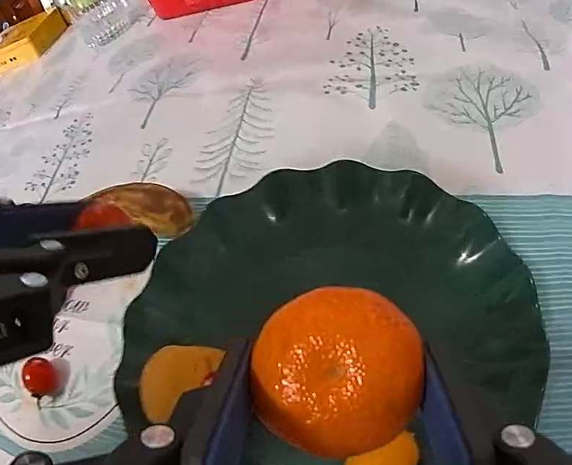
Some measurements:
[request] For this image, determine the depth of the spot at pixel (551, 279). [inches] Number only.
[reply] 9.2
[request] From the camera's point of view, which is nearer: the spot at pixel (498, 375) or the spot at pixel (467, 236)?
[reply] spot at pixel (498, 375)
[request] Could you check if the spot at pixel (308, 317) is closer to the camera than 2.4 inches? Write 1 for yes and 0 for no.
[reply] 0
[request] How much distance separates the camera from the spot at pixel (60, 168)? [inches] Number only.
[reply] 17.0
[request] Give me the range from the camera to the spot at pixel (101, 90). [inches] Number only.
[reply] 19.7
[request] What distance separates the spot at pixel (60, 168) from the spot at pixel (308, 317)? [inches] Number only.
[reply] 16.4
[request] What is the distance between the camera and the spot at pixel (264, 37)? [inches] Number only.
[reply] 18.3
